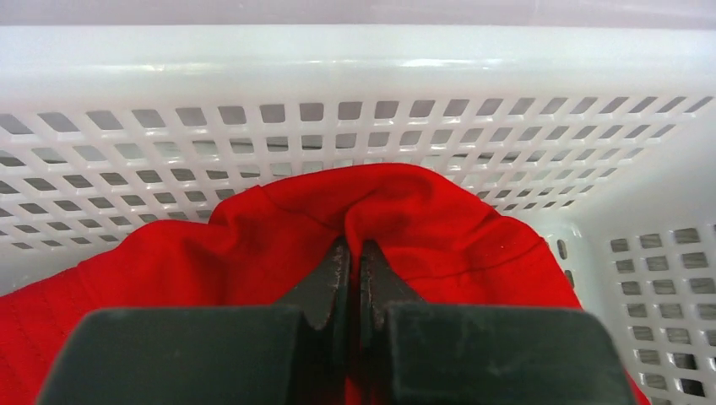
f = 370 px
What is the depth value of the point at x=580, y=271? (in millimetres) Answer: Looks like 181 mm.
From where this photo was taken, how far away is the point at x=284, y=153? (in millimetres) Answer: Its depth is about 114 mm.
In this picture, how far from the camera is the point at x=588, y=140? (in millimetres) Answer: Close to 128 mm.
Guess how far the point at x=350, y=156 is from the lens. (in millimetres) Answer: About 121 mm.
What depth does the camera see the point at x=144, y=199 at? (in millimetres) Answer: 128 mm, roughly.
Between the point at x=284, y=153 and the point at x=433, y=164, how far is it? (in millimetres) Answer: Looks like 54 mm.
